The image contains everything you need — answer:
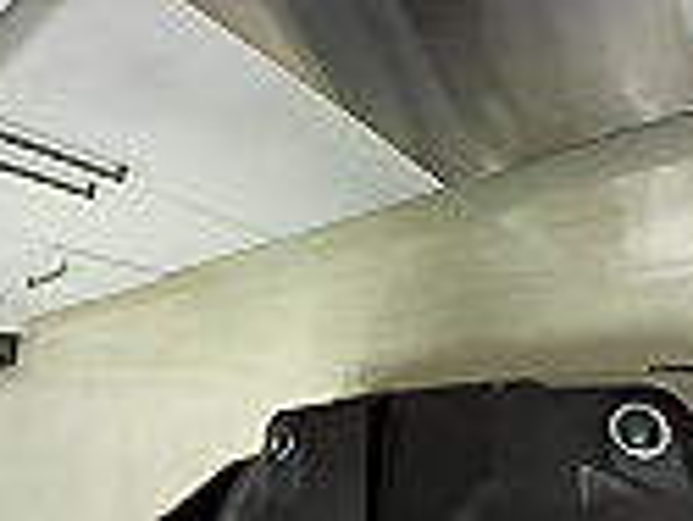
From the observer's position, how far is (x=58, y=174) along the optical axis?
0.92 m

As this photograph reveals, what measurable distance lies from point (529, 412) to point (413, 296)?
0.49m

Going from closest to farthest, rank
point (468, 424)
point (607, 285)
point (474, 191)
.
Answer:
point (468, 424) → point (607, 285) → point (474, 191)

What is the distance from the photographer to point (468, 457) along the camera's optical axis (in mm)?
686

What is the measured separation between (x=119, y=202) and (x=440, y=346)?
2.397 feet

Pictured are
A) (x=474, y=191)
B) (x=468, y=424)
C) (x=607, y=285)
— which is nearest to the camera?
(x=468, y=424)

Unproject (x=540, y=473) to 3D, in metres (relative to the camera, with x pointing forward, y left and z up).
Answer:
(0.581, -0.227, -0.250)

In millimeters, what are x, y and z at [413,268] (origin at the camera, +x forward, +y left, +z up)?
(1104, -147, -18)

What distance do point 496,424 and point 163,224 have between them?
87.6 centimetres

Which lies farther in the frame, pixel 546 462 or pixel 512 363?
pixel 512 363

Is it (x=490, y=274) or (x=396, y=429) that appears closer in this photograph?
(x=396, y=429)

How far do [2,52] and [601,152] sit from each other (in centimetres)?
93.2

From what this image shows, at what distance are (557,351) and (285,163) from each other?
1.917 feet

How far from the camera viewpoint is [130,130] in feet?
2.62

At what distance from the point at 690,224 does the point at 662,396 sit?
398 millimetres

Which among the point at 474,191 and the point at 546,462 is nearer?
the point at 546,462

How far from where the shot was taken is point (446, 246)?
1.06 metres

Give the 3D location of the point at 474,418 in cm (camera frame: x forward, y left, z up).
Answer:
(70.7, -18.1, -22.5)

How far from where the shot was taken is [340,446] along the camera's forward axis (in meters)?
0.78

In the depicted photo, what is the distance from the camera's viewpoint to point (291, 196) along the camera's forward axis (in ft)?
3.34

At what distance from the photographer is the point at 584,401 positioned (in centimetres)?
57.5

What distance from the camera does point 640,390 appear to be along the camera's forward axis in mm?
542

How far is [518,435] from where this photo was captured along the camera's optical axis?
2.010 ft
